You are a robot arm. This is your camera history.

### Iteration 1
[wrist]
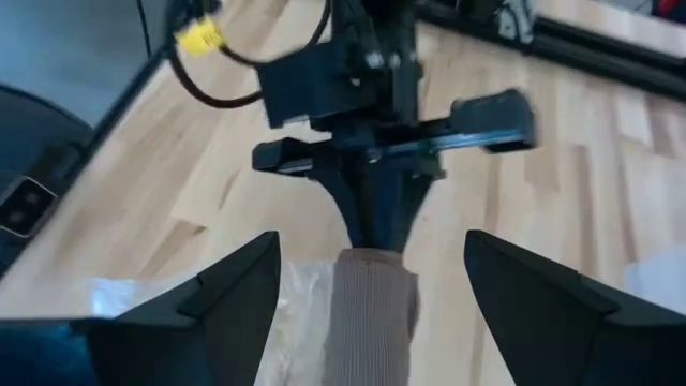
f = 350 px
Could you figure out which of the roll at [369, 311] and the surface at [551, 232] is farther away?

The surface at [551, 232]


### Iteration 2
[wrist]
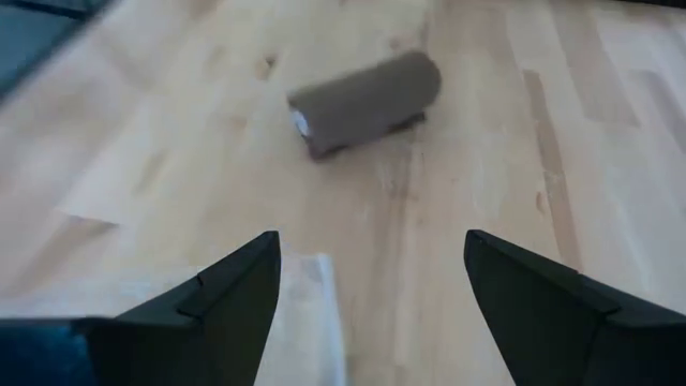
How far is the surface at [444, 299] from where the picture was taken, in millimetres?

189 millimeters

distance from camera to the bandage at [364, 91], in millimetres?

233 millimeters

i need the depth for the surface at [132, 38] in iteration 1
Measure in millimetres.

1408 millimeters

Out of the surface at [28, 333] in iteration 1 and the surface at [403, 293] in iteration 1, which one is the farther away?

The surface at [403, 293] in iteration 1

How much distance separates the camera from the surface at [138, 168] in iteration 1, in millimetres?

348 millimeters

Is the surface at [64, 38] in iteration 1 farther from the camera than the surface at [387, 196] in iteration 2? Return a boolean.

True

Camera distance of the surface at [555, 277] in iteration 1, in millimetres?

73 millimeters

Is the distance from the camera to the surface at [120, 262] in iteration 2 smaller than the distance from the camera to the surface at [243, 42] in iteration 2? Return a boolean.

True

